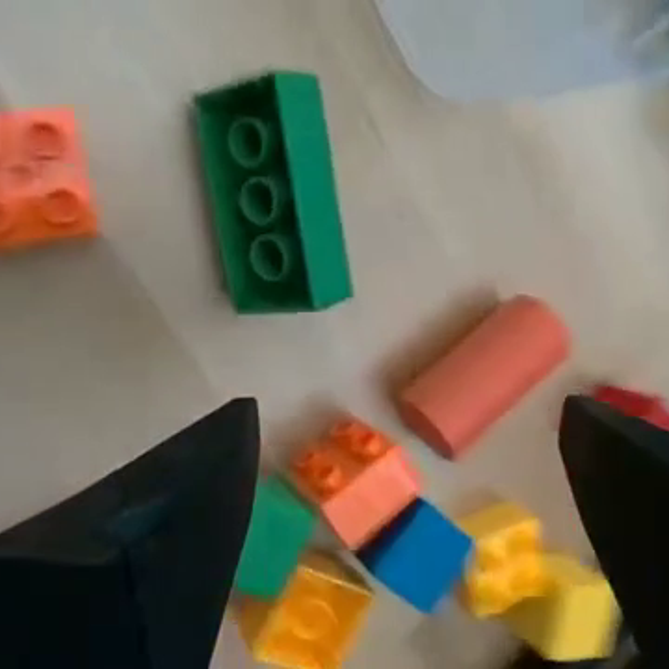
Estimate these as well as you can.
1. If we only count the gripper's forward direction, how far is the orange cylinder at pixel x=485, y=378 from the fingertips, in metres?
0.094
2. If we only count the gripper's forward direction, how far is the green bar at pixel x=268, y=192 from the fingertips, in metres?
0.082
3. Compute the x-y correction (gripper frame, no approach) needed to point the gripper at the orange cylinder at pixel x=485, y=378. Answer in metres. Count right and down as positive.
+0.035, +0.032
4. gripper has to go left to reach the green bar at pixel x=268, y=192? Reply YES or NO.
YES.
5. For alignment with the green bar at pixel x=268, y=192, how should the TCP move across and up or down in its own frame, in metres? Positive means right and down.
-0.035, -0.033
